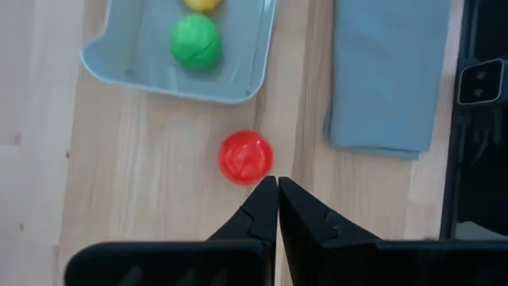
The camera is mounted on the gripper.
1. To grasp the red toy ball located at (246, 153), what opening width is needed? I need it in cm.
5.0
